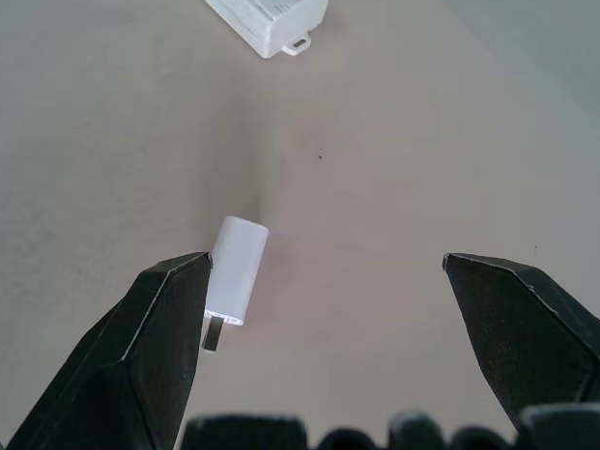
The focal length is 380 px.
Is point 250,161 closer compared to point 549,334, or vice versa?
point 549,334

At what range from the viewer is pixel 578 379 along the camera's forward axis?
0.198 ft

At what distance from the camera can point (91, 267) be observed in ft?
0.64

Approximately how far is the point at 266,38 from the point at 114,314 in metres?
0.23

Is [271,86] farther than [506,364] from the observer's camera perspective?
Yes

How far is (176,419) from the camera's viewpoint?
2.95 inches

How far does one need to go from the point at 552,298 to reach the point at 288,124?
0.20m

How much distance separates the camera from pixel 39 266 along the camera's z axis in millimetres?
188

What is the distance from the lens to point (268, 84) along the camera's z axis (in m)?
0.25

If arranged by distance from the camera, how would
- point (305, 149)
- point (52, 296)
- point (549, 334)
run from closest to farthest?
point (549, 334)
point (52, 296)
point (305, 149)

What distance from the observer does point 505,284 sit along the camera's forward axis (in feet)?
0.25

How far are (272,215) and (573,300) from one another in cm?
16.8

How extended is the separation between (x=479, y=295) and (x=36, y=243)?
0.20 metres

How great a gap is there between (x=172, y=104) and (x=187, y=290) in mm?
180

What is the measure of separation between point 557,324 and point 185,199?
0.617 ft

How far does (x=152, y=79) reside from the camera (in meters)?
0.23

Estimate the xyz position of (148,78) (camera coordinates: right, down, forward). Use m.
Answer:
(-0.094, -0.090, 0.233)

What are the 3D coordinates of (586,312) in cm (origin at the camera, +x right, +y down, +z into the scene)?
(5.0, 1.5, 6.6)

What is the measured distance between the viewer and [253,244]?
0.18m

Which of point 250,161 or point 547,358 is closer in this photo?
point 547,358

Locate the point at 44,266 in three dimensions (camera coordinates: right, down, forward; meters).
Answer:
(-0.128, 0.021, 0.188)

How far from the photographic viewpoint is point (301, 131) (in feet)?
0.81

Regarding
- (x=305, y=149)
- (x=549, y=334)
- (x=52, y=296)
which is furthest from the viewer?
(x=305, y=149)
